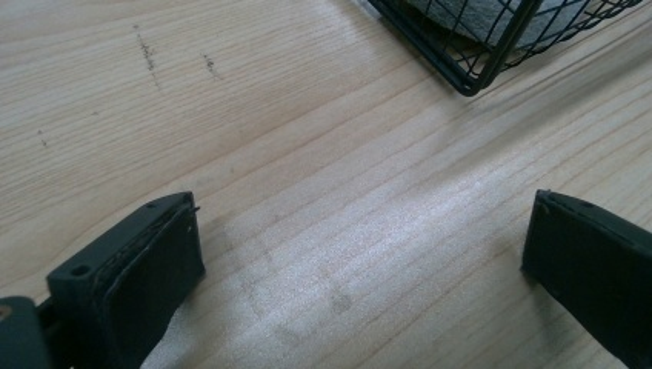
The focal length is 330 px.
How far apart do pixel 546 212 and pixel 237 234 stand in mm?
83

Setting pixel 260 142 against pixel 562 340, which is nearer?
pixel 562 340

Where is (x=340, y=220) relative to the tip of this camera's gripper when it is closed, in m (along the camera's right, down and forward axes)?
(-0.005, 0.004, -0.009)

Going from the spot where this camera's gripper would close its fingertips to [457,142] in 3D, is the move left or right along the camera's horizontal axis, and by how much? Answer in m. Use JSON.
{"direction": "right", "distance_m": 0.036}

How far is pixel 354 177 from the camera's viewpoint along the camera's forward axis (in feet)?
0.364

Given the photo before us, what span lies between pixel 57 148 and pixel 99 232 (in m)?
0.039

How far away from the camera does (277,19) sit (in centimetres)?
14.6

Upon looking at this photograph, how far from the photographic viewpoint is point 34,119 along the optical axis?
122mm

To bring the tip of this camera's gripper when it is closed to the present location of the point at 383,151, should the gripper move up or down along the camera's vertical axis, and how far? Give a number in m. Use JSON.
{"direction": "up", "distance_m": 0.019}

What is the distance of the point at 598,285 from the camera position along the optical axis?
68 millimetres

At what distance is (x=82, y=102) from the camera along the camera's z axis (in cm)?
12.5

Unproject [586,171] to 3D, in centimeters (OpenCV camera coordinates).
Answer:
(8.7, -0.4, 11.1)

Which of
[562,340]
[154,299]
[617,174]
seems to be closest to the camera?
[154,299]

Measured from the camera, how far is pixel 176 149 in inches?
4.56

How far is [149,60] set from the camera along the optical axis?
135 mm

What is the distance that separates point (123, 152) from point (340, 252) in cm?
8.2

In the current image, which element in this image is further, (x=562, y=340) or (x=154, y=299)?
(x=562, y=340)

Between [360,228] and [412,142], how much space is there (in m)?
0.037

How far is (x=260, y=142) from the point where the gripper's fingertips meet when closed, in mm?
40

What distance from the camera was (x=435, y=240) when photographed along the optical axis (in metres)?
0.101

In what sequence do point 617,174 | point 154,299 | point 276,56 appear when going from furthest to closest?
point 276,56, point 617,174, point 154,299

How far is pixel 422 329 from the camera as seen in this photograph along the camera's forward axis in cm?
9.0

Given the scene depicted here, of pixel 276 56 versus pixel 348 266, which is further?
pixel 276 56

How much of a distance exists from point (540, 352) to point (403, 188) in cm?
5.7

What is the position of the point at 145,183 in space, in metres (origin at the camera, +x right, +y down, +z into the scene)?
(-0.060, 0.000, 0.110)

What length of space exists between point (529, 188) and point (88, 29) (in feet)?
0.610

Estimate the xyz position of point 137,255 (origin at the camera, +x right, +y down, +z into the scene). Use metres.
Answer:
(-0.035, 0.013, 0.062)
